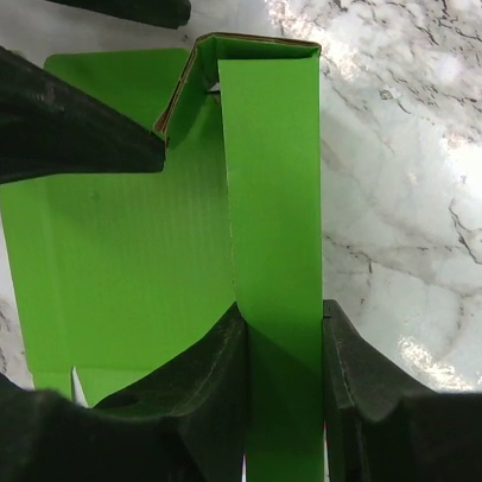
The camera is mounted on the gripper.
gripper lateral delta to the bright green thin-card paper box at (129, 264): Left by 0.070 m
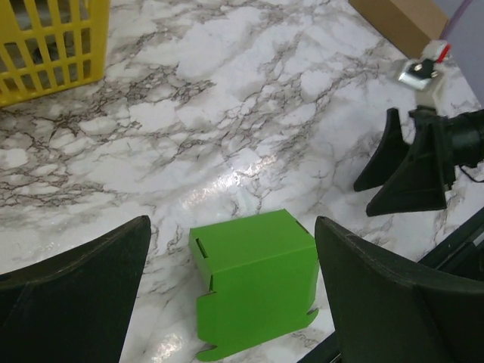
gripper lateral delta to the box at (255, 261): Right by 0.018 m
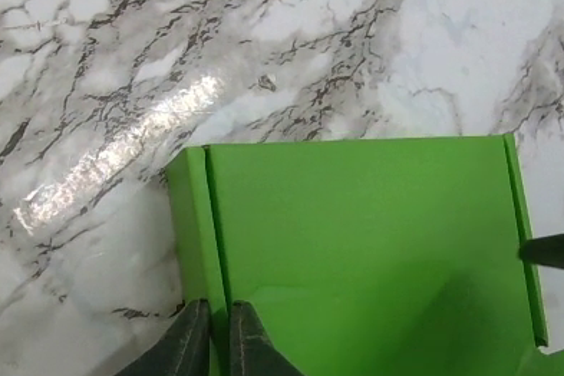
gripper lateral delta to the green paper box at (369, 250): Right by 0.045 m
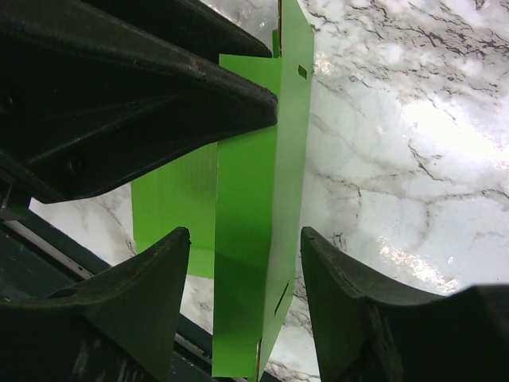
gripper lateral delta to the bright green thin-card paper box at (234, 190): Left by 0.003 m
